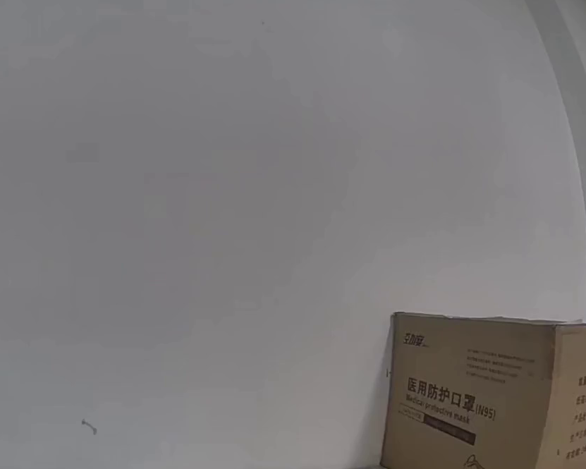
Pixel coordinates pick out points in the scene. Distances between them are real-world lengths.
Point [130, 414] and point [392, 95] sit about 1352mm from each other.
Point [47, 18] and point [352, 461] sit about 1708mm from each other.
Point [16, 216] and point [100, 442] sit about 669mm from each other.
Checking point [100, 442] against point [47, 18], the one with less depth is point [100, 442].
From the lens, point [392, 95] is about 1421mm away.
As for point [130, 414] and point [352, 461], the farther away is point [352, 461].
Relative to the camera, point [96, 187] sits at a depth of 981mm.
